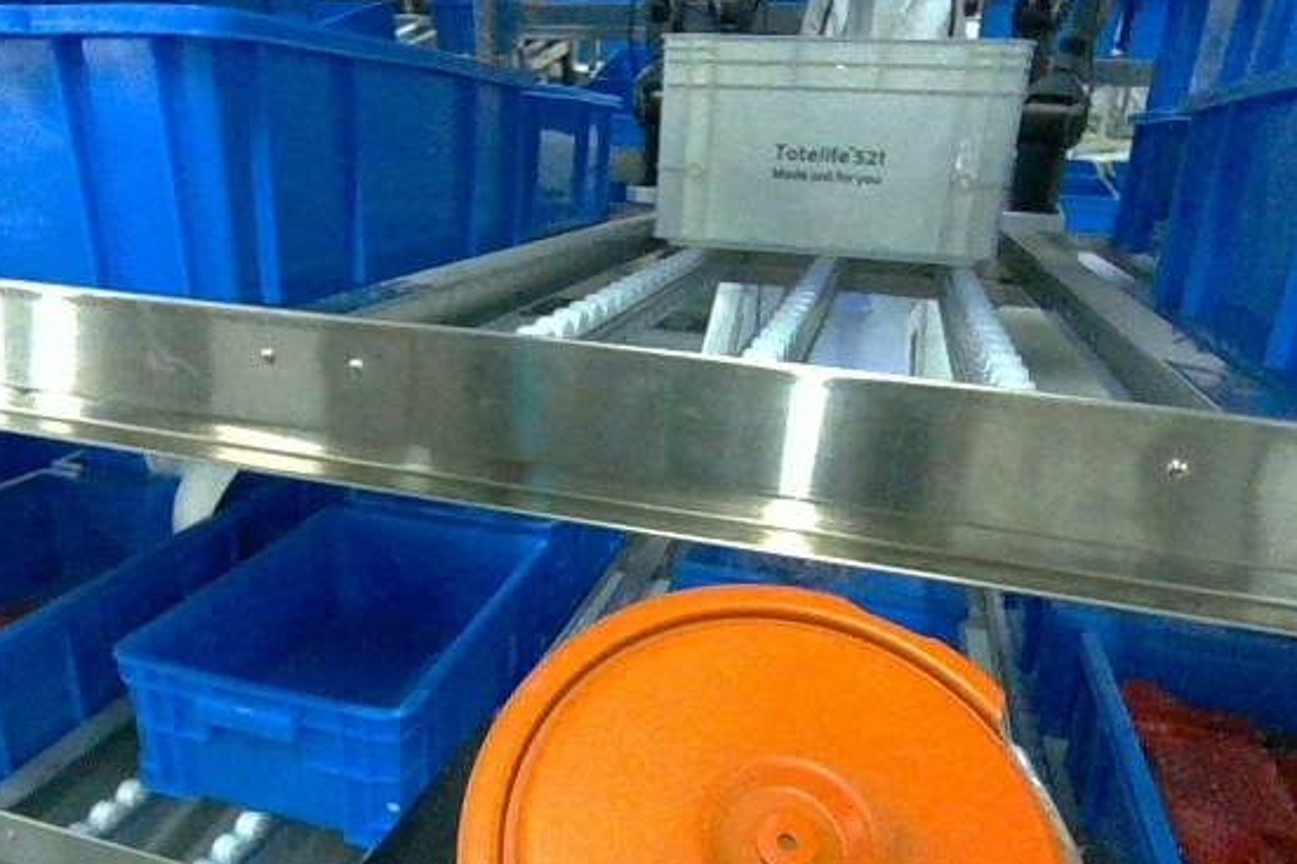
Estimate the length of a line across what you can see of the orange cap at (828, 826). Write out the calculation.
True span: about 4.2 cm
Opposite edges: (460, 826), (1062, 826)
Span in the image = 1062 - 460 = 602 px
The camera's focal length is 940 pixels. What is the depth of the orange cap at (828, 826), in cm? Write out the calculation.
Distance = focal length * true span / span in the image = 940 * 4.2 / 602 = 6.6 cm
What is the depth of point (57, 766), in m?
1.004
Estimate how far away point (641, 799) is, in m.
0.068
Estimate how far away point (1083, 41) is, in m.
1.313
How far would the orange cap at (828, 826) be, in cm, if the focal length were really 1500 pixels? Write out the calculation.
Distance = focal length * true span / span in the image = 1500 * 4.2 / 602 = 10.5 cm
